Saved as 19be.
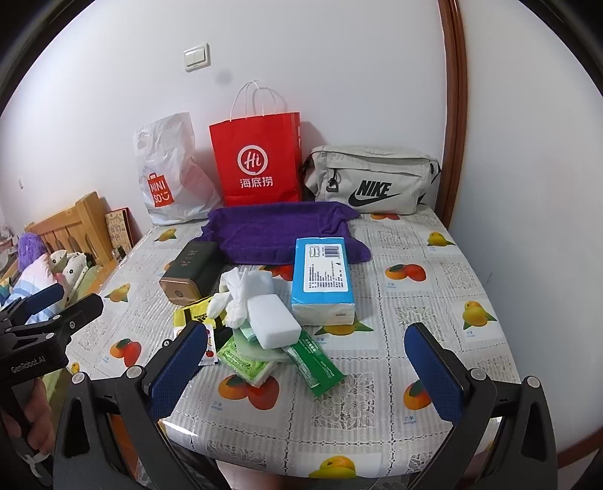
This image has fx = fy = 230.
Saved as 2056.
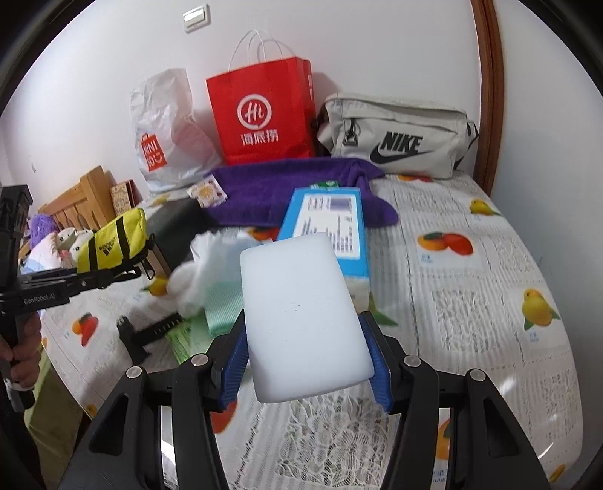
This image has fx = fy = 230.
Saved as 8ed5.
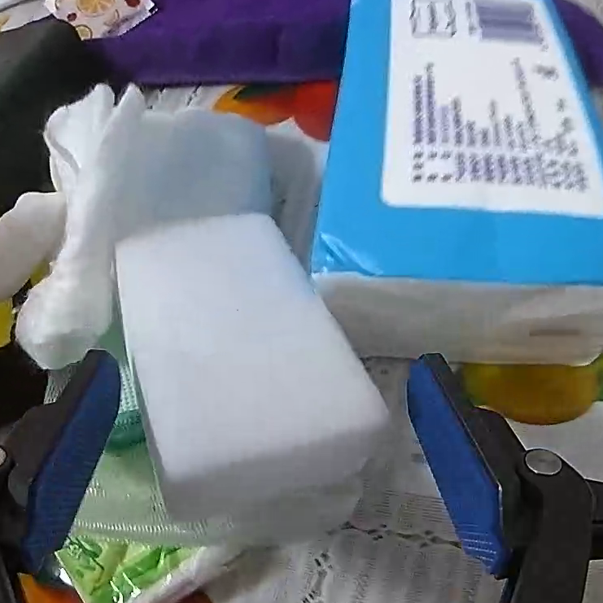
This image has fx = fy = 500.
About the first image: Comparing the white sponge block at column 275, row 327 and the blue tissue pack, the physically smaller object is the white sponge block.
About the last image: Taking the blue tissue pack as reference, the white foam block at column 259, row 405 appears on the left side in the photo.
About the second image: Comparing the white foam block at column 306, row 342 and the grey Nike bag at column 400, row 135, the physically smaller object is the white foam block.
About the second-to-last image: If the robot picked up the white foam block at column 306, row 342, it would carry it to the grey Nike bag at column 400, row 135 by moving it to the right in the frame.
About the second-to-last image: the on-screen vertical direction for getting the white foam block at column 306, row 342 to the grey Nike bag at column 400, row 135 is up
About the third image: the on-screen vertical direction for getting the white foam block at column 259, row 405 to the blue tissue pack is up
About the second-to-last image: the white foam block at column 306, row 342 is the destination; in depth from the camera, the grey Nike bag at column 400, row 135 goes closer
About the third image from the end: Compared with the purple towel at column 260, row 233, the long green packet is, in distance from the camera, closer.
